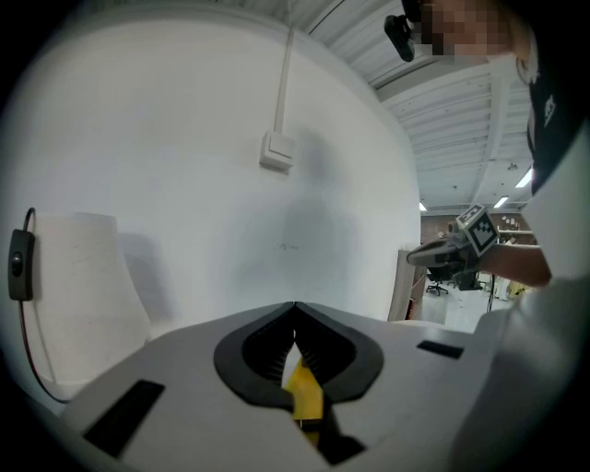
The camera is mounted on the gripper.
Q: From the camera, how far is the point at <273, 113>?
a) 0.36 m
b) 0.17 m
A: a)
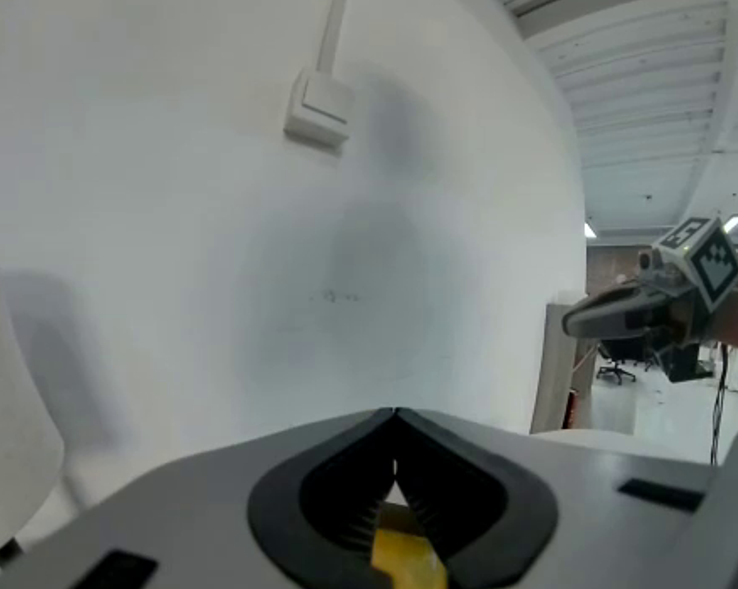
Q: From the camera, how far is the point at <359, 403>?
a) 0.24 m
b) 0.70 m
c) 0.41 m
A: c)
